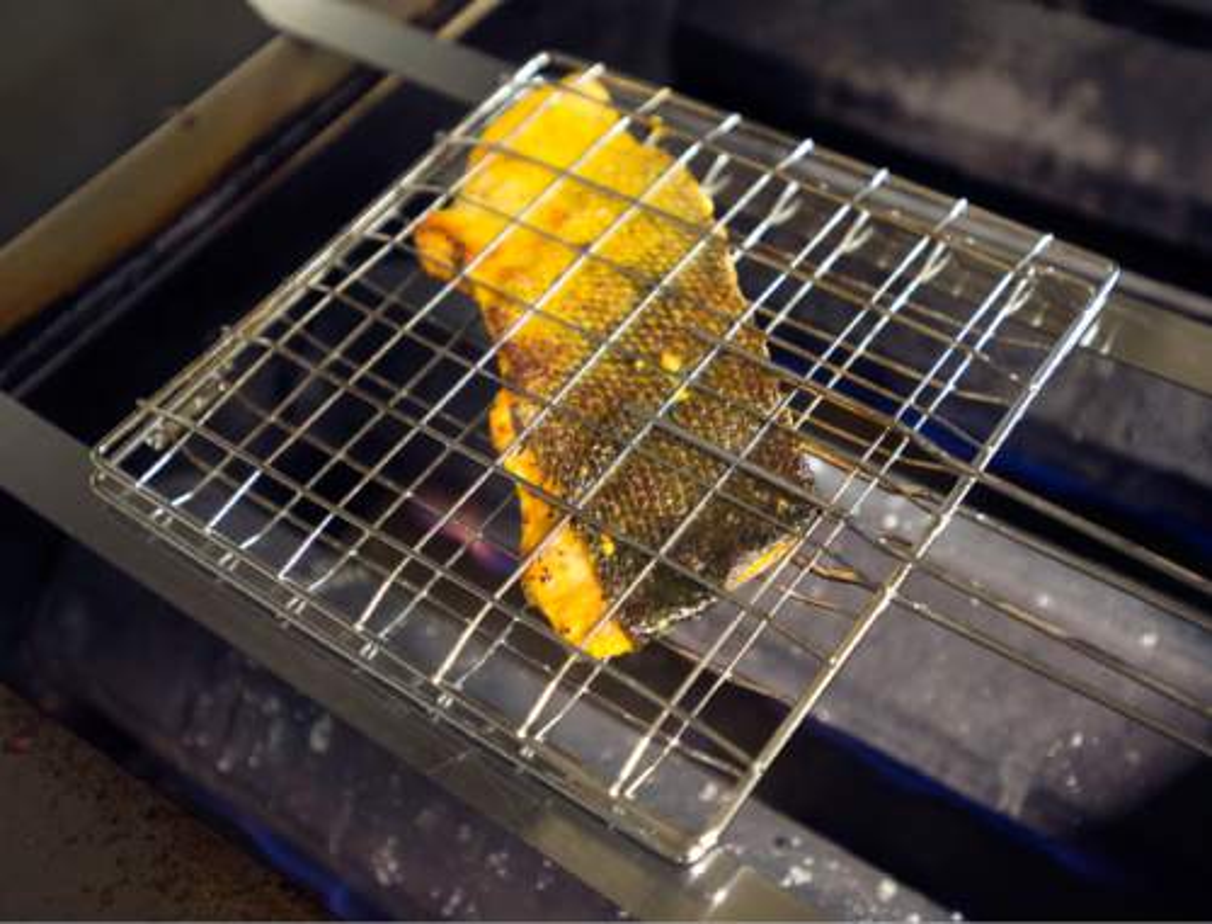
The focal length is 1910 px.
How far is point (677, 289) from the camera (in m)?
0.565
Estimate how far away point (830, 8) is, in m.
0.785
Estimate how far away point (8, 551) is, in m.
0.666
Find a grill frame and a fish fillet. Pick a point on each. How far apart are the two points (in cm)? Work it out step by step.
Grill frame: at (316, 624), depth ≈ 51.0 cm
Fish fillet: at (619, 372), depth ≈ 55.0 cm
Difference across the image ≈ 10.7 cm
Depth difference = 55.0 − 51.0 = 4.0 cm
Distance = √(difference across the image² + depth difference²) = √(10.7² + 4.0²) = 11.4 cm
